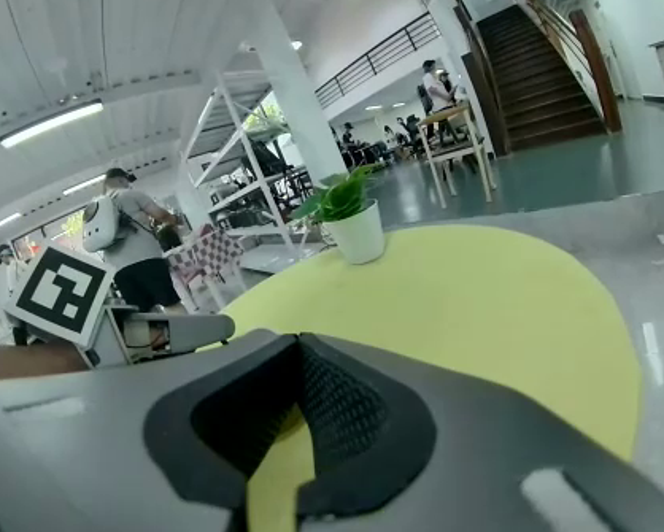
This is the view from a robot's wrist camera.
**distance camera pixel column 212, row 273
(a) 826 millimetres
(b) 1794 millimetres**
(b) 1794 millimetres

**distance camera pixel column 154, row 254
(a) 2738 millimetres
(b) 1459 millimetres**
(b) 1459 millimetres

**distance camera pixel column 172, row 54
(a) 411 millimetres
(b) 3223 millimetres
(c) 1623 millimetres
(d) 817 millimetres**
(c) 1623 millimetres

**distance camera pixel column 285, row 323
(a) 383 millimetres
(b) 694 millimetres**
(a) 383 millimetres

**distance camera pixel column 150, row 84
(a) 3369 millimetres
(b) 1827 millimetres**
(b) 1827 millimetres

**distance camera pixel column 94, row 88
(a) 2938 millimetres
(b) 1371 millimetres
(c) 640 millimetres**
(b) 1371 millimetres

